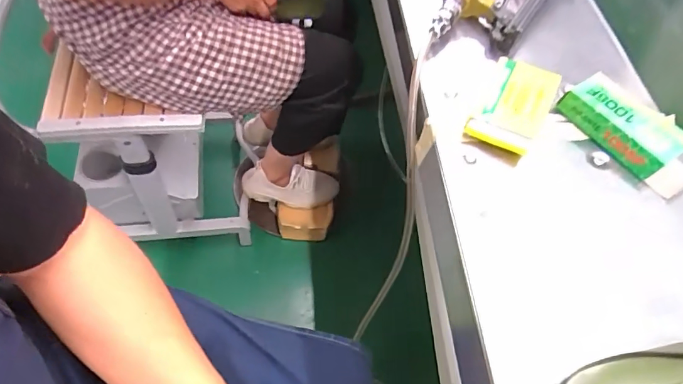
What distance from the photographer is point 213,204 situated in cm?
125.4

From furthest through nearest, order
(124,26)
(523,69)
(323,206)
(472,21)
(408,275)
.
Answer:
1. (408,275)
2. (323,206)
3. (124,26)
4. (472,21)
5. (523,69)

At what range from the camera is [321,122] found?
919 mm

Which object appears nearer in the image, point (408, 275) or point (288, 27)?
point (288, 27)

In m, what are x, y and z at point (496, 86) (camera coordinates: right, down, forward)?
(0.154, -0.106, 0.474)

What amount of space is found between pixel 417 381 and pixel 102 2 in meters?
1.272

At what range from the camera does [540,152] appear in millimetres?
442

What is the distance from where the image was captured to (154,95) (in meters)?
0.742

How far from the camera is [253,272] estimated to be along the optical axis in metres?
1.133

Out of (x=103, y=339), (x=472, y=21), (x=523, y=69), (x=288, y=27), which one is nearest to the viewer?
(x=103, y=339)

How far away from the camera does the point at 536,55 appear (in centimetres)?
54.0

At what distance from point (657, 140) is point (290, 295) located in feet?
2.858

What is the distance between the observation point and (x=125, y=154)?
0.802 m

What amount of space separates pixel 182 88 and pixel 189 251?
0.490 meters

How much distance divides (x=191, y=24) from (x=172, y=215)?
1.562 ft

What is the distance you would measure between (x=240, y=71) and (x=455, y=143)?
43.7cm

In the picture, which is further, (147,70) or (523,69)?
(147,70)

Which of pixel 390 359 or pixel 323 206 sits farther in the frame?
pixel 390 359

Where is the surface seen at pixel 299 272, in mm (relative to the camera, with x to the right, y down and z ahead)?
(-112, 210, 1161)

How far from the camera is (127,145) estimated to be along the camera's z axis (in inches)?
30.81

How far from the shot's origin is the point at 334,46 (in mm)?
846

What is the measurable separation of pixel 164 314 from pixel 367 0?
2.602ft

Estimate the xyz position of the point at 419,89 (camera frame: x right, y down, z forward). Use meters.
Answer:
(0.080, -0.108, 0.487)
